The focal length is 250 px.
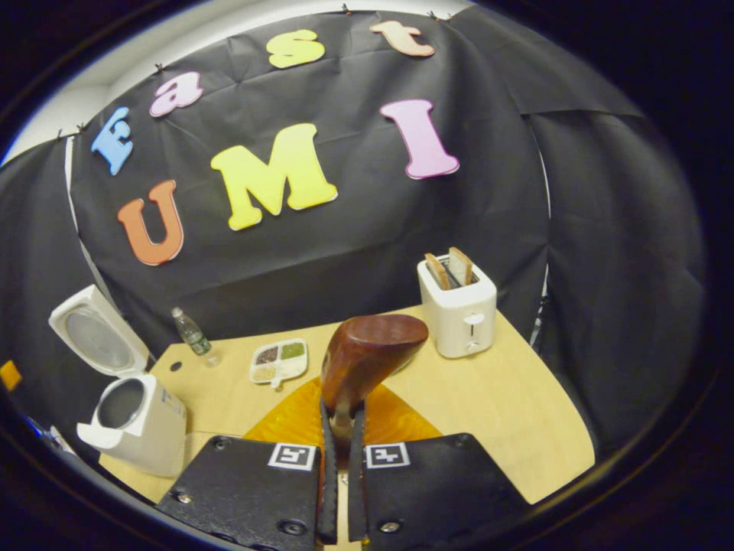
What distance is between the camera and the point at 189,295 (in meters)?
0.74

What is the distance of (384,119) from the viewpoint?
0.61 meters

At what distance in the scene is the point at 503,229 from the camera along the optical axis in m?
0.74

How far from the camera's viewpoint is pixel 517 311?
0.86 m

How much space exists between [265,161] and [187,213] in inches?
13.51

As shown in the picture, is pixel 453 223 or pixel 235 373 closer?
pixel 235 373

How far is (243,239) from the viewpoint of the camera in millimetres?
710

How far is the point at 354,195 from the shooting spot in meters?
0.69

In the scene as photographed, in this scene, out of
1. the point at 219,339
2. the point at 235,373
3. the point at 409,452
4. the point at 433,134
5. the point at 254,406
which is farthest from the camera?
the point at 219,339

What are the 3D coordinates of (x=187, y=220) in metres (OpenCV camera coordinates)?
(-0.609, -0.222, 0.661)

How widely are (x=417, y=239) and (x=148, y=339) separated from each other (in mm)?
1163

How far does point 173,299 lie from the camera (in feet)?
2.39

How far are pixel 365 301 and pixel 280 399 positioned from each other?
44.4 cm

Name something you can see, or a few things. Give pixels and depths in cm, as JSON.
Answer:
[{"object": "wooden spoon", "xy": [368, 357], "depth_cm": 7.0}]

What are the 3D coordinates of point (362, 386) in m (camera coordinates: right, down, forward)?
(-0.001, 0.045, 0.081)

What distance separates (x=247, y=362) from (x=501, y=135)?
3.804 feet

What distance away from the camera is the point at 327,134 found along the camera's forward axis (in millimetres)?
625
